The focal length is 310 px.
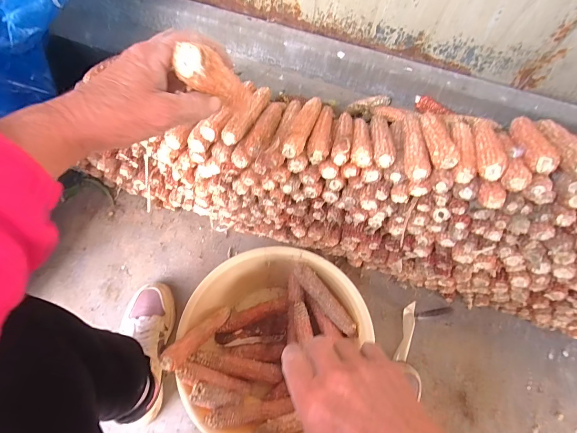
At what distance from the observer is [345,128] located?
1.638 feet

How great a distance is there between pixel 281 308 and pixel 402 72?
19.44 inches

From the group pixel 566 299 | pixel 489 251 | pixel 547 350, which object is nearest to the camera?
pixel 489 251

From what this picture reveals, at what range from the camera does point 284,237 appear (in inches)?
26.51

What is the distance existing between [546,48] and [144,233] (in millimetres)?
824

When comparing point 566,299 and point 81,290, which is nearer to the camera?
point 566,299

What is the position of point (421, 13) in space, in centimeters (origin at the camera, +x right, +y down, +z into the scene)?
(21.1, -32.4, 49.7)

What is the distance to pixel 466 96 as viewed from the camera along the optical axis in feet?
1.817

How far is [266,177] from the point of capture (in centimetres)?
50.6

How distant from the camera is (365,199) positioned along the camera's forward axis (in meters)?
0.493

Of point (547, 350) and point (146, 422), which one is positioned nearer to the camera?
point (146, 422)

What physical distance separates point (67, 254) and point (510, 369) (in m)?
0.982

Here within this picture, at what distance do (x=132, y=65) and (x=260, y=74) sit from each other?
45.7 centimetres

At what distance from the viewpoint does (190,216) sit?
2.400ft

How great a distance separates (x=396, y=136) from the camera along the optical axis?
50.1 centimetres

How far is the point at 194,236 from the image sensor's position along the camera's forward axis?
72.0cm

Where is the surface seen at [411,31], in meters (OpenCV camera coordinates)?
(0.209, -0.314, 0.531)

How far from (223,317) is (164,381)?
0.176 metres

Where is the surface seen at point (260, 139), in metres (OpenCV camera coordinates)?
(-0.040, -0.109, 0.443)

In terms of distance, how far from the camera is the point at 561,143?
0.380 metres

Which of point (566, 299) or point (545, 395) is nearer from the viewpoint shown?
point (566, 299)

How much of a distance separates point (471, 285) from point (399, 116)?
0.348m

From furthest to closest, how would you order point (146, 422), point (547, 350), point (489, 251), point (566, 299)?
1. point (547, 350)
2. point (146, 422)
3. point (566, 299)
4. point (489, 251)
